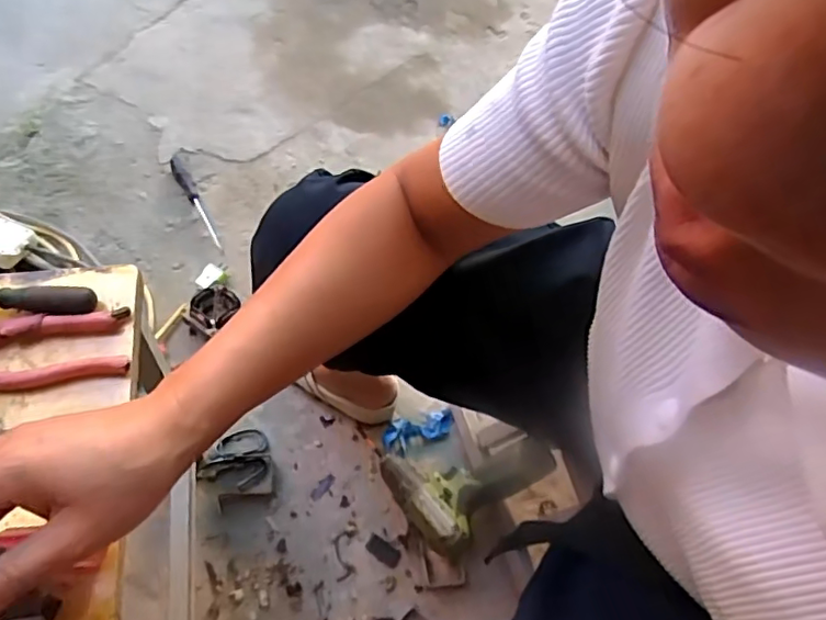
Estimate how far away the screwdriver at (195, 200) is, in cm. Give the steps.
Edges: (172, 156), (222, 251)
Real span parallel to the image plane ≈ 19.3 cm
Apparent span = √((222 − 172)² + (251 − 156)²) = 107 px
Focal length ≈ 610 px
Distance = focal length × real span / apparent span = 610 × 19.3 / 107 = 110.0 cm
